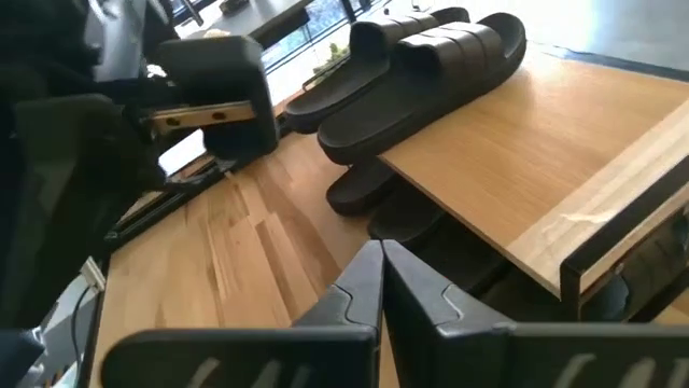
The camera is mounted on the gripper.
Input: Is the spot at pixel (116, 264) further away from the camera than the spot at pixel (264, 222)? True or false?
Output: True.
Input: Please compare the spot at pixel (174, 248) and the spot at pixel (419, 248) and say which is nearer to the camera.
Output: The spot at pixel (419, 248).
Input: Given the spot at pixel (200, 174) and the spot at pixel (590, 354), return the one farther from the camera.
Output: The spot at pixel (200, 174).
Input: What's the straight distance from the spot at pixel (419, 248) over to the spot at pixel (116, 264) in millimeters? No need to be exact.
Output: 638 millimeters.
